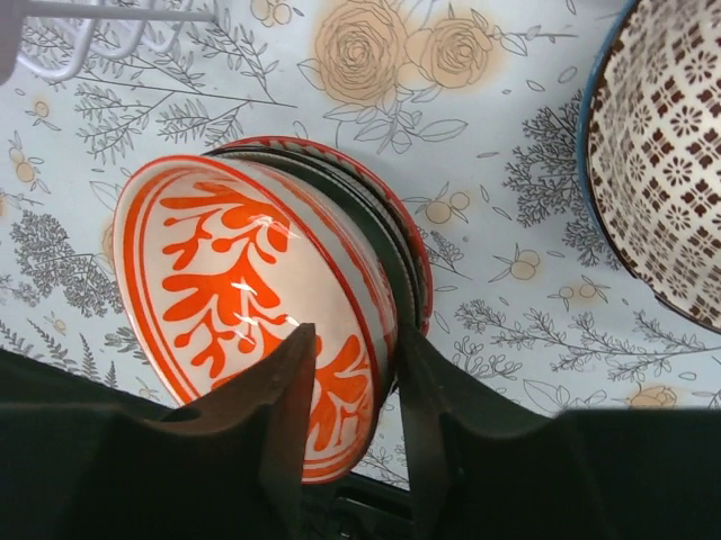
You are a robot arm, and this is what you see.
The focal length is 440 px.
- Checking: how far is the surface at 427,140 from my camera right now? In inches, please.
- Roughly 7.7 in from the viewpoint.
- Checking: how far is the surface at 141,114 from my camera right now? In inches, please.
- Roughly 8.8 in from the viewpoint.
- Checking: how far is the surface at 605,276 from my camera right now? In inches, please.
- Roughly 7.8 in from the viewpoint.
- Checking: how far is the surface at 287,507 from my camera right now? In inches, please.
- Roughly 3.3 in from the viewpoint.
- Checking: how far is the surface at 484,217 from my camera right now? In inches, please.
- Roughly 7.9 in from the viewpoint.
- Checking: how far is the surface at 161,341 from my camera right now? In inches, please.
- Roughly 7.0 in from the viewpoint.
